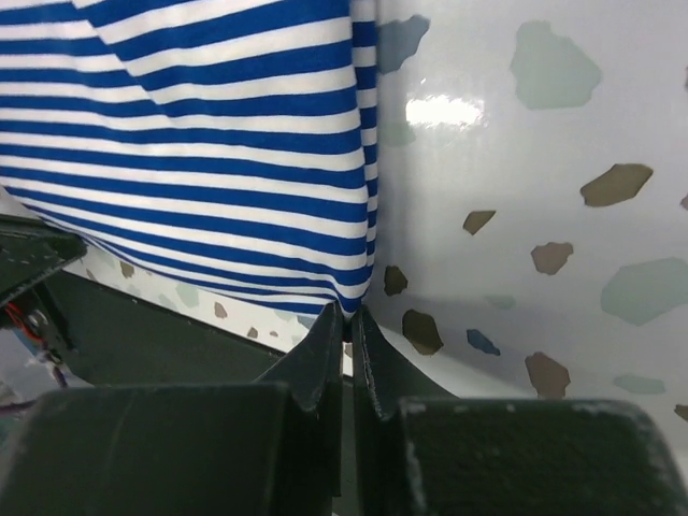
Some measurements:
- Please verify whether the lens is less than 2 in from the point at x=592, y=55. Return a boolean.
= False
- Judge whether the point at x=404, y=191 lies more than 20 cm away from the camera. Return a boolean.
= False
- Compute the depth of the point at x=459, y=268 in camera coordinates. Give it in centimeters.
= 12.3
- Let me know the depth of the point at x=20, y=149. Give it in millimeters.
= 186
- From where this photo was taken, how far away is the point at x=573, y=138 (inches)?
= 3.6
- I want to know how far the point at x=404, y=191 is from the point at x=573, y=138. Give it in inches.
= 1.8
